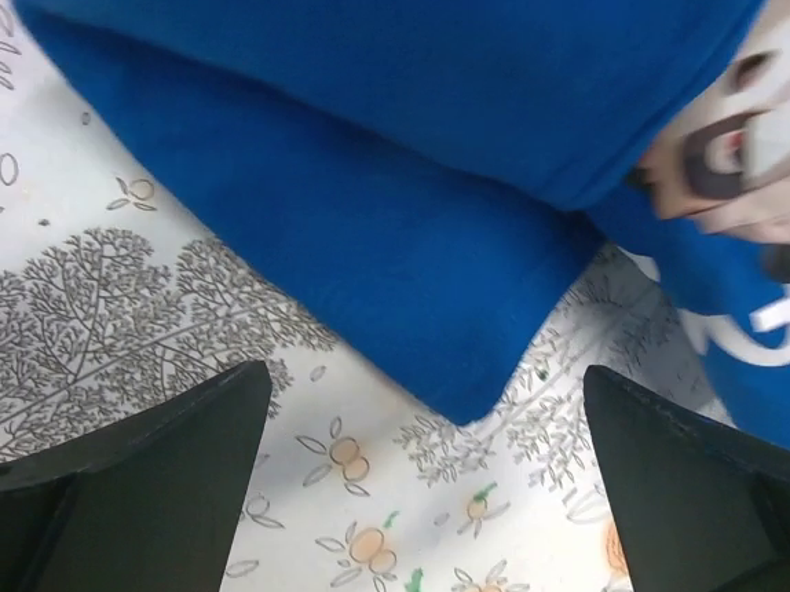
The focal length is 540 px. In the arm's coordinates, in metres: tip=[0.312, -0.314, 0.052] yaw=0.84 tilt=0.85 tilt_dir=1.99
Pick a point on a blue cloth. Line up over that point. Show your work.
Blue cloth: at (387, 189)
Where the gripper would land: (389, 358)
Gap right in the picture ~ -0.003 m
Gap up in the picture ~ 0.053 m
Picture right, in the arm's axes = (cos(yaw), sin(yaw)) = (cos(0.84), sin(0.84)) = (0.667, 0.745)
Picture up, in the arm's axes = (-sin(yaw), cos(yaw)) = (-0.745, 0.667)
Move = gap right * picture right + gap up * picture up = -0.003 * (0.667, 0.745) + 0.053 * (-0.745, 0.667) = (-0.041, 0.033) m
New position = tip + move = (0.312, -0.314) + (-0.041, 0.033) = (0.271, -0.281) m
Distance to move = sqrt((-0.041)**2 + 0.033**2) = 0.053 m
Lined up before the move (within 0.02 m)? 0.053 >= 0.02, so no
